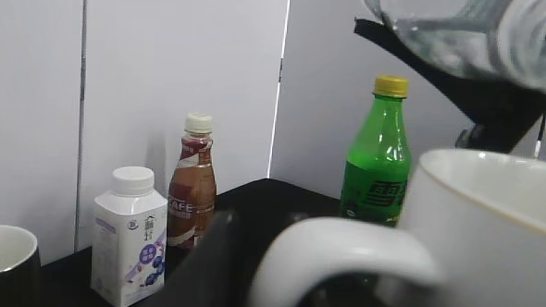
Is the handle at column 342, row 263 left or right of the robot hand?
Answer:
Should be right.
